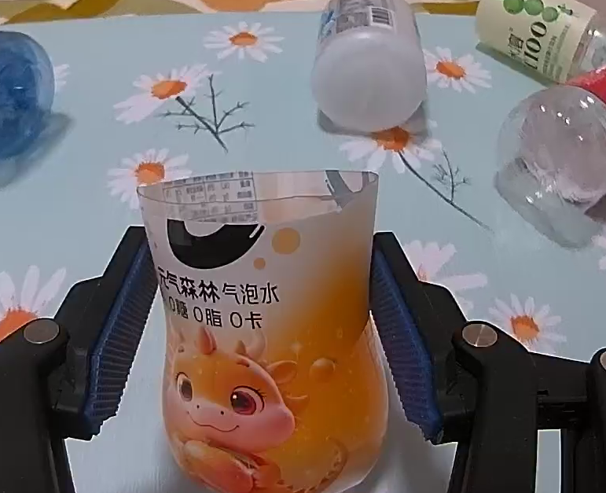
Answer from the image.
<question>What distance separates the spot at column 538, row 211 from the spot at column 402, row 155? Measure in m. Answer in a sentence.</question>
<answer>That's roughly 0.080 meters.</answer>
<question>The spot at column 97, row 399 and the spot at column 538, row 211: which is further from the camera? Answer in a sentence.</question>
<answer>That's the spot at column 538, row 211.</answer>
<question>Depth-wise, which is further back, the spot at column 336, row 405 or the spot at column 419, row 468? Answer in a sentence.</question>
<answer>The spot at column 419, row 468 is more distant.</answer>
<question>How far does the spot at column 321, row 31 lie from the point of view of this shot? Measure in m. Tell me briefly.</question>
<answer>Somewhere near 0.247 meters.</answer>
